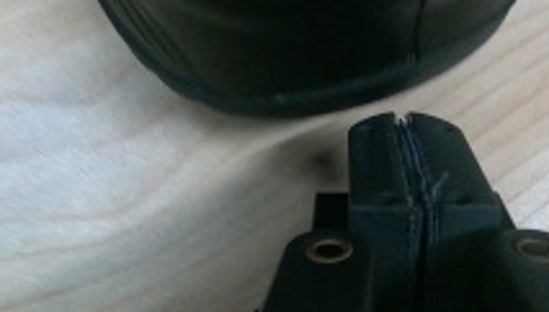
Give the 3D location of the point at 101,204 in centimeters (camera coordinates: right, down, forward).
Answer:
(-3.5, 1.0, 12.0)

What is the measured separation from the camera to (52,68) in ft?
0.419

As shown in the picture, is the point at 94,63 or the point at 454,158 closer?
the point at 454,158

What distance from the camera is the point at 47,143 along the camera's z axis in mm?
124

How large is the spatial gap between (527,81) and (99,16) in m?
0.099

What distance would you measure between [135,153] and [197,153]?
0.042 ft

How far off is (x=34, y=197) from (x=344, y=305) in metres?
0.081

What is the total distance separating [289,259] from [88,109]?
0.072 metres

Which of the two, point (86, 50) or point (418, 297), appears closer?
point (418, 297)

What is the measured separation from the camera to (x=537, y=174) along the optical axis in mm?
119

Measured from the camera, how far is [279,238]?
117mm

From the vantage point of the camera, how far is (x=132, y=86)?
0.414ft

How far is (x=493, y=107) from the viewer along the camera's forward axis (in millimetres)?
123

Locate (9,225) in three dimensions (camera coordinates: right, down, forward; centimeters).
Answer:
(-5.2, 1.4, 11.9)

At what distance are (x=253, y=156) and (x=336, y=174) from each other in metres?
0.018

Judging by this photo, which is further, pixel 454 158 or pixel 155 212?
pixel 155 212

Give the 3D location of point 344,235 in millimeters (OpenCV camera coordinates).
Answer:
(10, 11, 75)

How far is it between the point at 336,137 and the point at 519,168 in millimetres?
42

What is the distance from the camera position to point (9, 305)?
116 millimetres

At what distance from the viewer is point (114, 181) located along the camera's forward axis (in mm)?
121

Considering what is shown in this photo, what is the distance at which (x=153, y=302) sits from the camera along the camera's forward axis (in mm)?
115
